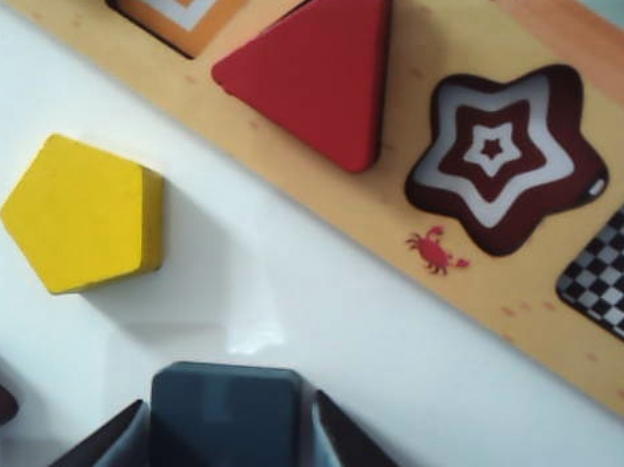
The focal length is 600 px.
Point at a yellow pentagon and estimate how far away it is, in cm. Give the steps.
Position in the image: (86, 214)
Edge pixels: (8, 196), (162, 252)
Apparent span = sqrt((162 - 8)^2 + (252 - 196)^2) = 164 px
Real span: about 3.5 cm
Distance from the camera = focal length * real span / apparent span = 600 * 3.5 / 164 = 12.8 cm
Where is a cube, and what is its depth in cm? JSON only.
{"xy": [224, 442], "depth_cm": 11.6}
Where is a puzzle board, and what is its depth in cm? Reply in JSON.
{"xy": [520, 309], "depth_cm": 11.8}
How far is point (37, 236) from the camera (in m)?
0.133
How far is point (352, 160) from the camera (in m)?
0.113
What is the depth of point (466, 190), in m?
0.117
